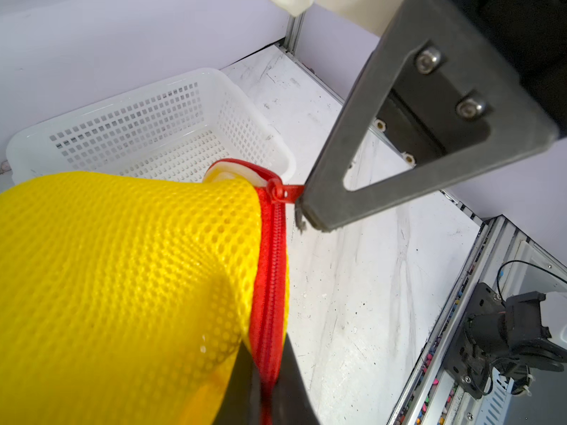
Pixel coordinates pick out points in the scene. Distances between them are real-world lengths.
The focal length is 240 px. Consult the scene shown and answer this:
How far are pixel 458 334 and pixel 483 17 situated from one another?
0.53m

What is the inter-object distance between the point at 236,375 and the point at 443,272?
57.6 centimetres

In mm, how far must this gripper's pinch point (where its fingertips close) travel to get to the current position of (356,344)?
385

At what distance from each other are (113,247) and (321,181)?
7.8 centimetres

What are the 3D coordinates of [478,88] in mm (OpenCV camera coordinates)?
(64, -38, 82)

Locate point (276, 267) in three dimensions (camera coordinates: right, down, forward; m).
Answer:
(-0.003, 0.017, 0.081)

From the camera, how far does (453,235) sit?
568 mm

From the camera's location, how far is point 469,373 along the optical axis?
17.20 inches

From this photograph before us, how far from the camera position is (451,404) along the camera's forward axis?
0.42 m

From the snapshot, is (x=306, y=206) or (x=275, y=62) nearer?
(x=306, y=206)

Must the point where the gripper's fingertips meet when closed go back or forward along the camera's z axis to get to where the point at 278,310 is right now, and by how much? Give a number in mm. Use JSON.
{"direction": "back", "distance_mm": 18}

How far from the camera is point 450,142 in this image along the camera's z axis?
9.7 centimetres

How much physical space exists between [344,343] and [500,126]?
1.341ft

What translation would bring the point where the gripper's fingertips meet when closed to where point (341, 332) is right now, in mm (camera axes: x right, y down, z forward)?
(104, 144, 326)

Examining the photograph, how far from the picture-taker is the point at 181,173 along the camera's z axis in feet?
1.50

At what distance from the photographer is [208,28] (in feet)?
1.64

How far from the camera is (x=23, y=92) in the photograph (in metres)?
0.33

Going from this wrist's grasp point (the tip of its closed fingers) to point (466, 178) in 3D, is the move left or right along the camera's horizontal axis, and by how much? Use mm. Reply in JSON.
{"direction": "right", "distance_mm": 68}

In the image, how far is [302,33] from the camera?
2.308 feet

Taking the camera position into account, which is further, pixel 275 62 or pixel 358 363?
pixel 275 62

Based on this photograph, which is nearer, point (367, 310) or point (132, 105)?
point (132, 105)

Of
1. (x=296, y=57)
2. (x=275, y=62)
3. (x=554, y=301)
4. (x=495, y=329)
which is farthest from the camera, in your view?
(x=296, y=57)

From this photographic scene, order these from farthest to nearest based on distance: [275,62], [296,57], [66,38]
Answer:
[296,57], [275,62], [66,38]

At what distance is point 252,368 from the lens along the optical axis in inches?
2.74

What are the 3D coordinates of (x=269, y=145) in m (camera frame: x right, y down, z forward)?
(-0.027, -0.111, 0.422)

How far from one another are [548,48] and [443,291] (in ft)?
1.74

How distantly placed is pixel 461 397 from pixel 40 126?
776 millimetres
